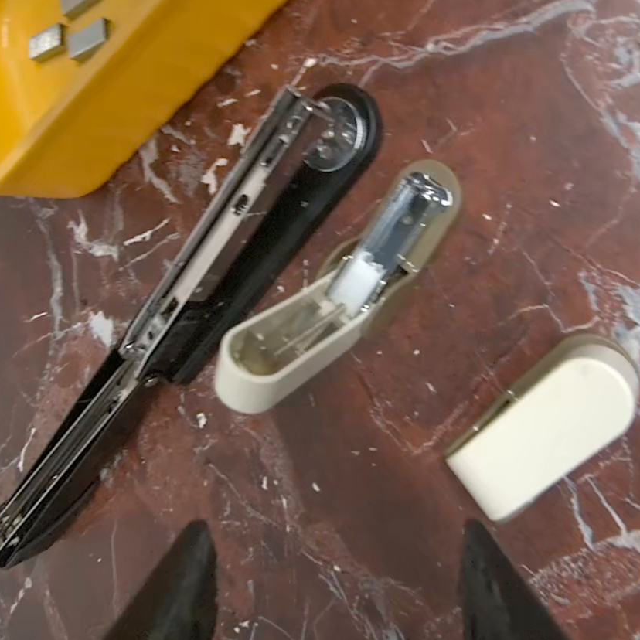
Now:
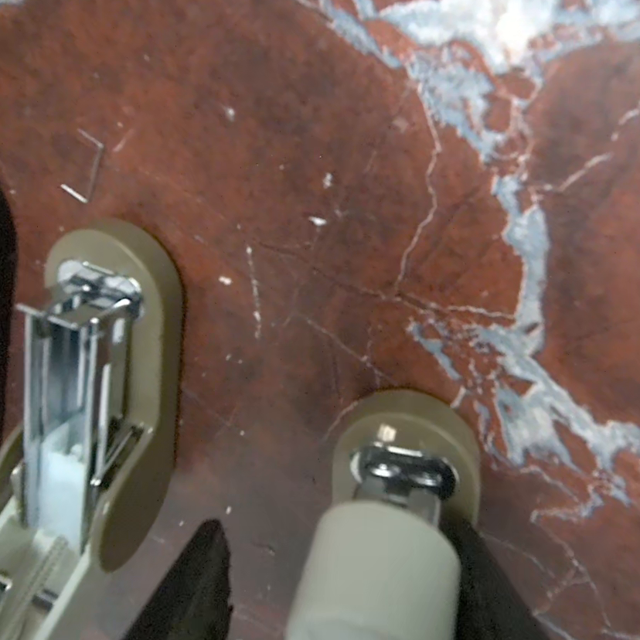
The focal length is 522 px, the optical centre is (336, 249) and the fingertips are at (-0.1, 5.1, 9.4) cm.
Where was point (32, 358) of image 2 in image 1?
[389, 204]
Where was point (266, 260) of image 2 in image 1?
[515, 213]
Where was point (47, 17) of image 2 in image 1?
[459, 66]
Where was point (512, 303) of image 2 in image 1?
out of view
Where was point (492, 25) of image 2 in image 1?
out of view
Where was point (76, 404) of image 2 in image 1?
[379, 245]
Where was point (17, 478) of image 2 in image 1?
[344, 262]
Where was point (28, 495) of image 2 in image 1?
[340, 275]
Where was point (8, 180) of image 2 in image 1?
[389, 128]
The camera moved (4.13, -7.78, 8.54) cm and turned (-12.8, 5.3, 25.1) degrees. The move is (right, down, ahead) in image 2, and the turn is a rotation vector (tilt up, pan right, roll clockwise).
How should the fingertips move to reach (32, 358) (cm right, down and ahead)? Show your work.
Match in image 1: (389, 204)
Lens distortion: small
Without the rotation = (389, 204) rotated by (12.8, -5.3, -25.1) degrees = (292, 77)
Shift in y = 77 − 358 = -281 px
Pixels from centre = 77 − 249 = -172 px
Depth = (focal length × move down − pixels from centre × move ahead) ÷ shift = (522 × (-7.78) − (-172) × 8.54) ÷ (-281) = (-4061.16 − (-1468.88)) ÷ (-281) = -2592.28 ÷ (-281) = 9.2 cm
Right of the camera = (x − centre x) × depth ÷ focal length = (32 − 336) × 9.2 ÷ 522 = -5.4 cm
Down from the camera = (y − centre y) × depth ÷ focal length = (358 − 249) × 9.2 ÷ 522 = 1.9 cm
Offset = (right, down, depth) − fingertips = (-5.4, 1.9, 9.2) − (-0.1, 5.1, 9.4) = (-5.3, -3.2, -0.2) cm
Is that point where the fingertips would close? no
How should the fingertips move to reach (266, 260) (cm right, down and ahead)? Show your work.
Match in image 1: (515, 213)
Lens distortion: small
Without the rotation = (515, 213) rotated by (12.8, -5.3, -25.1) degrees = (414, 32)
Shift in y = 32 − 260 = -228 px
Pixels from centre = 32 − 249 = -217 px
Depth = (focal length × move down − pixels from centre × move ahead) ÷ shift = (522 × (-7.78) − (-217) × 8.54) ÷ (-228) = (-4061.16 − (-1853.18)) ÷ (-228) = -2207.98 ÷ (-228) = 9.7 cm
Right of the camera = (x − centre x) × depth ÷ focal length = (266 − 336) × 9.7 ÷ 522 = -1.3 cm
Down from the camera = (y − centre y) × depth ÷ focal length = (260 − 249) × 9.7 ÷ 522 = 0.2 cm
Offset = (right, down, depth) − fingertips = (-1.3, 0.2, 9.7) − (-0.1, 5.1, 9.4) = (-1.2, -4.9, 0.3) cm
Is that point where the fingertips would close? no
